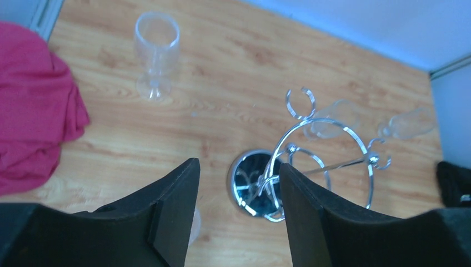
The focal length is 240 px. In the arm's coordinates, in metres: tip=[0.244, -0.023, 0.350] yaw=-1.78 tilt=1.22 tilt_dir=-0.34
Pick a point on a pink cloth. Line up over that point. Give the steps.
Pink cloth: pixel (44, 119)
Spot straight below the gripper: (177, 198)
Offset right in the image ~ -0.223 m
Offset up in the image ~ 0.108 m
Image right, in the arm's axes = (cos(yaw), sin(yaw)) = (cos(-1.78), sin(-1.78)) = (-0.208, -0.978)
Image up, in the arm's axes = (-sin(yaw), cos(yaw)) = (0.978, -0.208)
Move = offset right * image right + offset up * image up = -0.223 * (-0.208, -0.978) + 0.108 * (0.978, -0.208) = (0.152, 0.196) m
New position = tip + move = (0.244, -0.023) + (0.152, 0.196) = (0.396, 0.173) m
Length of the move = sqrt(0.152**2 + 0.196**2) = 0.248 m
Lined up to begin with (within 0.02 m)? 0.248 >= 0.02, so no
